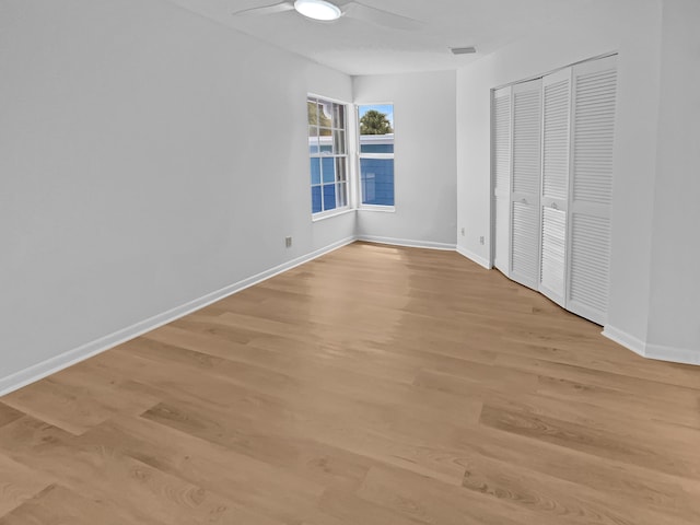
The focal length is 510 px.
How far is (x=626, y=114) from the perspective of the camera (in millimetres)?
3295

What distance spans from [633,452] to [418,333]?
1712 mm

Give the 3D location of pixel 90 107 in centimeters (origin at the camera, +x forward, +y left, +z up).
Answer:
(327, 165, 99)

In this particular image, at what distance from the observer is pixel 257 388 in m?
2.92

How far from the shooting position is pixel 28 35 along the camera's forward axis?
2.88 meters

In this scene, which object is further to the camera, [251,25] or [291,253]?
[291,253]

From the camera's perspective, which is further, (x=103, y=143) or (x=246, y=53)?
(x=246, y=53)

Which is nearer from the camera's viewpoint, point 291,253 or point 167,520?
point 167,520

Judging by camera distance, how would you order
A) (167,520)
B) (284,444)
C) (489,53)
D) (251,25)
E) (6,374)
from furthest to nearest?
(489,53)
(251,25)
(6,374)
(284,444)
(167,520)

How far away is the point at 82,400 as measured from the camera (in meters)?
2.80

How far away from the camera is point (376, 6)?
3557 mm

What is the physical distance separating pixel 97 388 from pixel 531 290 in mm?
3661

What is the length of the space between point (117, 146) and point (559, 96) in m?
3.36

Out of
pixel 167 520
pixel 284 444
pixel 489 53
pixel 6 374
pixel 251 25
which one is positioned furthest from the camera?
pixel 489 53

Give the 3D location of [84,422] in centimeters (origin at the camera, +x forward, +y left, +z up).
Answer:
(256, 132, -80)

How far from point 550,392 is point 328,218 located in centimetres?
426

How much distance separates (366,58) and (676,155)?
3.55m

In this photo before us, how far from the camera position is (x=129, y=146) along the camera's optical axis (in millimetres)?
3588

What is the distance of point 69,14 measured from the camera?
3.09 m

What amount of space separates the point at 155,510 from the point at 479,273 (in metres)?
4.22

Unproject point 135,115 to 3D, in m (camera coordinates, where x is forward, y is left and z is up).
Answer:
(3.61, 1.51, 1.03)

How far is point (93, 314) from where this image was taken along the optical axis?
342cm

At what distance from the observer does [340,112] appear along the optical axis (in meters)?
7.10
